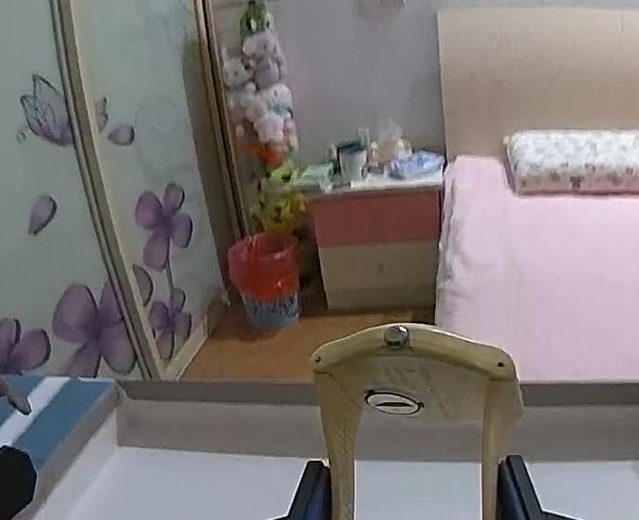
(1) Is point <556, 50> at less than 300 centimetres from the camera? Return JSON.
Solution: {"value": true}
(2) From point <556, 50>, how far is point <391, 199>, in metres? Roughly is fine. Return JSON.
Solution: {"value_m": 0.81}
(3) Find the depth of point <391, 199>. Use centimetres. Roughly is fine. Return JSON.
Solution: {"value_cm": 188}
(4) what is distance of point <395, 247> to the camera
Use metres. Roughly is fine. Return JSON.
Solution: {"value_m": 1.94}
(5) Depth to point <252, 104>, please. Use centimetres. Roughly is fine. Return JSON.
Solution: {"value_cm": 202}
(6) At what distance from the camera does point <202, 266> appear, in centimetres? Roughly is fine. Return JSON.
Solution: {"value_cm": 211}
